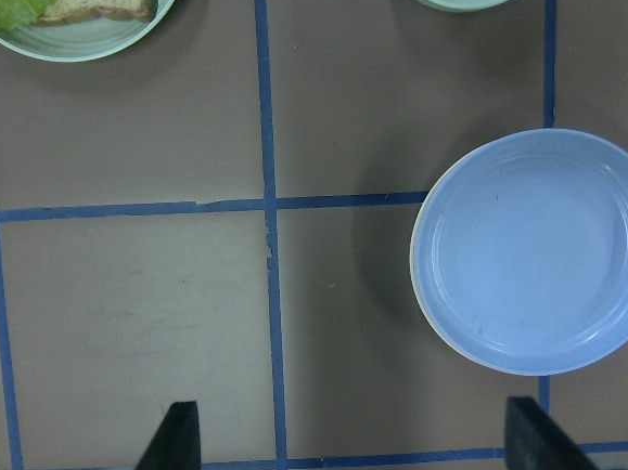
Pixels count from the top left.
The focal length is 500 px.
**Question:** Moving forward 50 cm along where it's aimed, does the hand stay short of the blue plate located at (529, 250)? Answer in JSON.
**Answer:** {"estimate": false}

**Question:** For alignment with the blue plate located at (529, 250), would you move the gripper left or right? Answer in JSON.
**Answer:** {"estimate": "right"}

